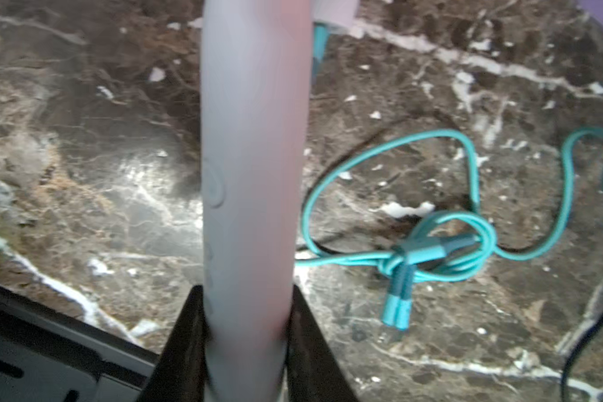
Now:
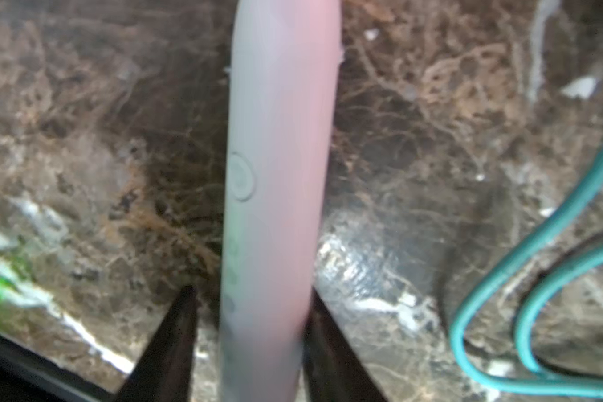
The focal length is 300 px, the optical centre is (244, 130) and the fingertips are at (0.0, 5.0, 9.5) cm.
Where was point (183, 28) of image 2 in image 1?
[72, 67]
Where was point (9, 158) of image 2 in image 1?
out of view
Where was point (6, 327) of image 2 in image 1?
out of view
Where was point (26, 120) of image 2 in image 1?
out of view
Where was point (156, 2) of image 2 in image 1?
[54, 54]
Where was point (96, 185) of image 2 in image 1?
[29, 163]
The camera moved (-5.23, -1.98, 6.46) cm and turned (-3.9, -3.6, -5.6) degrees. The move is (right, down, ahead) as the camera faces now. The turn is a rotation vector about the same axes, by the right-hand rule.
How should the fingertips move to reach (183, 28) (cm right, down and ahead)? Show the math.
In image 1: (72, 67)
Lens distortion: small
Corrected for the turn = (72, 67) rotated by (3.9, 3.6, 5.6) degrees = (101, 32)
Shift in x = 101 − 183 = -82 px
Pixels from centre = 101 − 244 = -143 px
Depth = (focal length × move right − pixels from centre × move ahead) ÷ shift = (300 × (-5.23) − (-143) × 6.46) ÷ (-82) = (-1569 − (-923.78)) ÷ (-82) = -645.22 ÷ (-82) = 7.9 cm
Right of the camera ≈ -1.6 cm
Down from the camera ≈ -2.5 cm
Offset = (right, down, depth) − fingertips = (-1.6, -2.5, 7.9) − (0.0, 5.0, 9.5) = (-1.6, -7.5, -1.6) cm
Between the fingers? no
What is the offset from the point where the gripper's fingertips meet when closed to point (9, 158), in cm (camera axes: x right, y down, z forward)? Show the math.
In image 1: out of view, so can't triangulate
Depth ≈ 8.6 cm
Right of the camera = (x − centre x) × depth ÷ focal length = (9 − 244) × 8.6 ÷ 300 = -6.7 cm
Down from the camera = (y − centre y) × depth ÷ focal length = (158 − 130) × 8.6 ÷ 300 = 0.8 cm
Offset = (right, down, depth) − fingertips = (-6.7, 0.8, 8.6) − (0.0, 5.0, 9.5) = (-6.7, -4.2, -0.9) cm
Between the fingers? no
